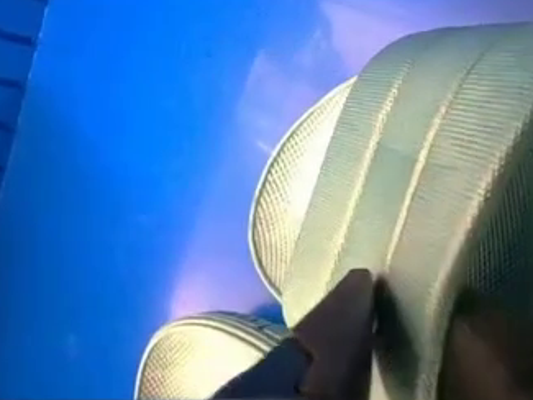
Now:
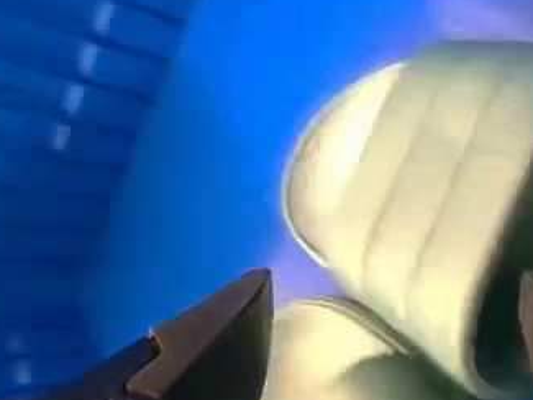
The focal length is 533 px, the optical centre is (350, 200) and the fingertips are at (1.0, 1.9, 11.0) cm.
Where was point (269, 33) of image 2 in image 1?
[138, 44]
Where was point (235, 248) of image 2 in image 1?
[138, 284]
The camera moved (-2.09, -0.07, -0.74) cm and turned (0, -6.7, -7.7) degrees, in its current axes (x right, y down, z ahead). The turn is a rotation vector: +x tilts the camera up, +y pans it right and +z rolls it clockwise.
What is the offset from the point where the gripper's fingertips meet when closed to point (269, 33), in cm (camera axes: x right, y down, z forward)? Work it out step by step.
In image 1: (138, 44)
Lens distortion: small
Corrected for the turn = (138, 44) rotated by (0, 6.7, 7.7) degrees = (229, 28)
Parallax in x = 229 - 269 = -40 px
Pixels from centre = 229 - 350 = -121 px
Depth = (focal length * move right - pixels from centre * move ahead) / parallax = (533 * (-2.09) - (-121) * (-0.74)) / (-40) = (-1113.97 - 89.54) / (-40) = -1203.51 / (-40) = 30.1 cm
Right of the camera = (x - centre x) * depth / focal length = (269 - 350) * 30.1 / 533 = -4.6 cm
Down from the camera = (y - centre y) * depth / focal length = (33 - 200) * 30.1 / 533 = -9.4 cm
From the fingertips = (right, down, depth) - fingertips = (-4.6, -9.4, 30.1) - (1.0, 1.9, 11.0) = (-5.6, -11.3, 19.1) cm
Is that point where the fingertips would close? no
